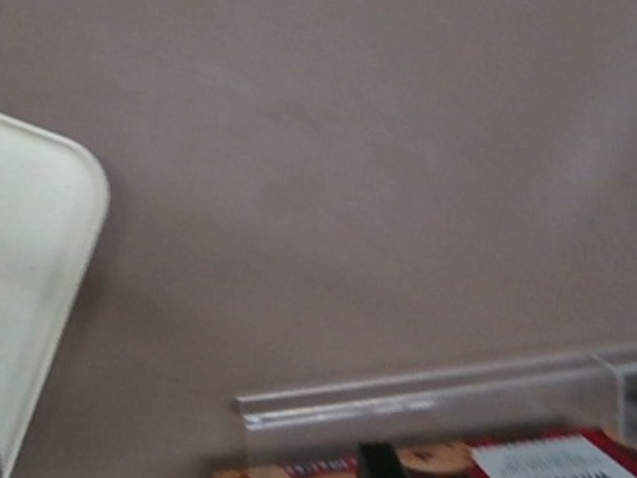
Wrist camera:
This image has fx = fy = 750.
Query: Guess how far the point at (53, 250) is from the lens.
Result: 41 centimetres
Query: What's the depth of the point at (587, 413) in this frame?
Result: 51 centimetres
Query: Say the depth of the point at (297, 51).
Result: 43 centimetres
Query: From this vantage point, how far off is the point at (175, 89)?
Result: 42 centimetres
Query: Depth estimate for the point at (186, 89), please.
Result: 42 centimetres
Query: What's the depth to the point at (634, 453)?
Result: 45 centimetres
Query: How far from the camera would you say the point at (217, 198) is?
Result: 44 centimetres
